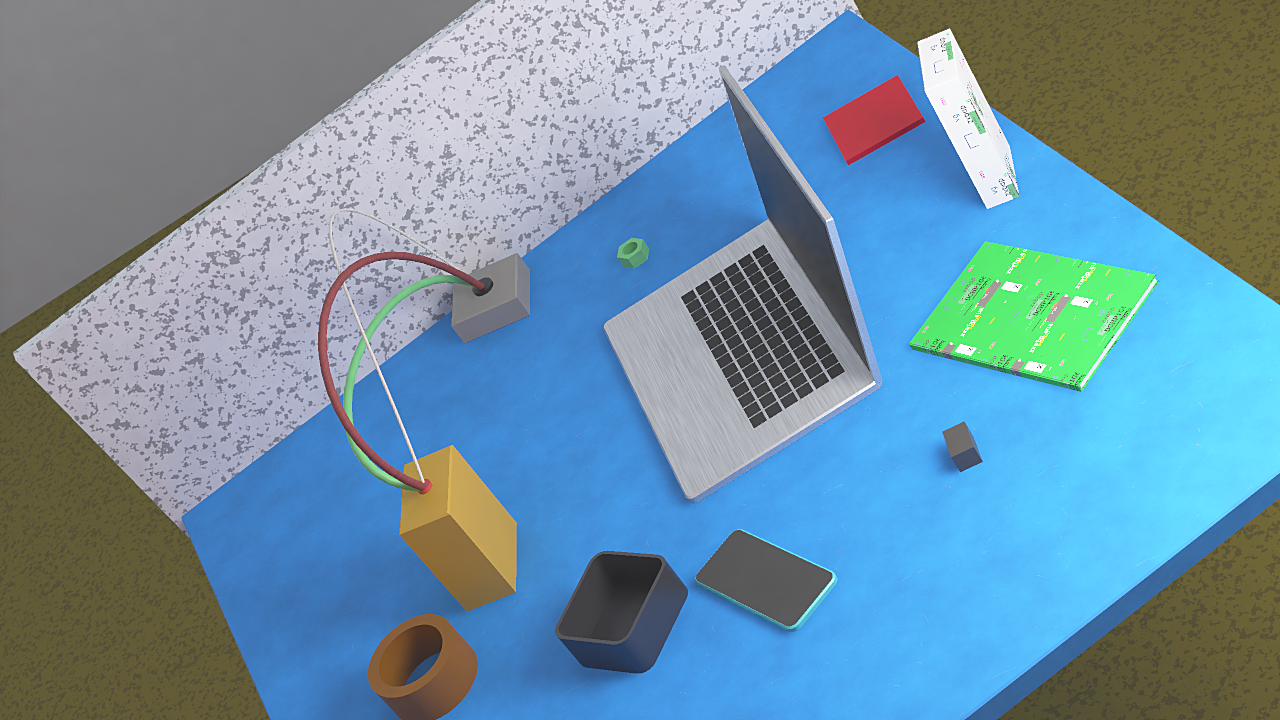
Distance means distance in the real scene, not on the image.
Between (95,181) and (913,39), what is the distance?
185.6 centimetres

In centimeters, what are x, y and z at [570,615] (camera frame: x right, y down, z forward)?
(-6.9, 25.2, 214.2)

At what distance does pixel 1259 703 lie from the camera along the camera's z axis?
2.627 meters

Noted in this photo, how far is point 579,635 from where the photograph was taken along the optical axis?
2.153 meters

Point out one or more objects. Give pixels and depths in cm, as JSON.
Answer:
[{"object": "nut", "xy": [633, 253], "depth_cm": 254.7}]

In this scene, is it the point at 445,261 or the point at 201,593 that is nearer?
the point at 445,261

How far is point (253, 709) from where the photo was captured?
11.584 feet

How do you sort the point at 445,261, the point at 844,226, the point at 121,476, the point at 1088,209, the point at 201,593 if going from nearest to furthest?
the point at 1088,209 → the point at 844,226 → the point at 445,261 → the point at 201,593 → the point at 121,476

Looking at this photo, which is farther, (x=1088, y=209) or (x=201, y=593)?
(x=201, y=593)

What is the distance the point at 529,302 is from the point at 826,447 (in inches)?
21.59

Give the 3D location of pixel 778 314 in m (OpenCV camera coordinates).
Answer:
(0.150, -0.049, 2.349)

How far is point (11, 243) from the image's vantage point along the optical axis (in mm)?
4720

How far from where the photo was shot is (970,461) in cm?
207.0

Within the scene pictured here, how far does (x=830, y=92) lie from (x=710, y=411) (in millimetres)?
511

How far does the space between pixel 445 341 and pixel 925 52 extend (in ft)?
2.368

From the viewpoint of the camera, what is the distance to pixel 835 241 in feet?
6.867

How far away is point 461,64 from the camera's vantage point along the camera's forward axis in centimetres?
253.1

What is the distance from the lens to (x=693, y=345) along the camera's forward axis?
2.385 m
